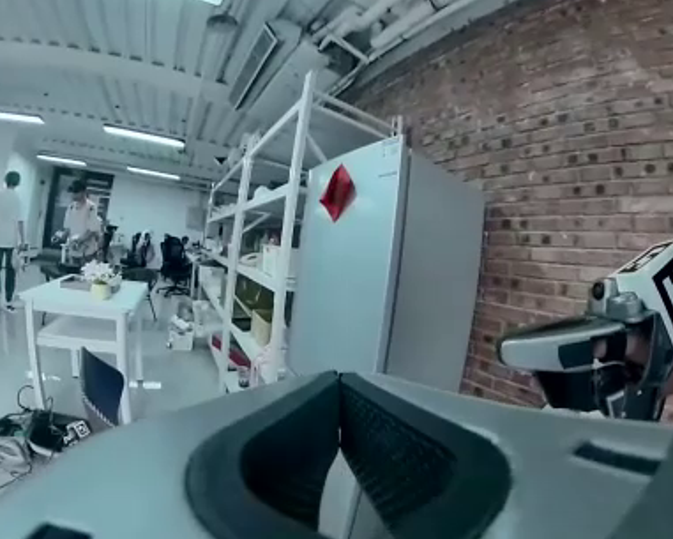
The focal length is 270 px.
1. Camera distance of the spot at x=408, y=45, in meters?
approx. 1.378m
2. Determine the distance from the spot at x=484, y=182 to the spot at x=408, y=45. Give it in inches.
approx. 45.6in
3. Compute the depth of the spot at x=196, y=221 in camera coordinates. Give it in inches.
approx. 193.0in
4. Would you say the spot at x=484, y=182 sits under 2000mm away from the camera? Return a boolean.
true
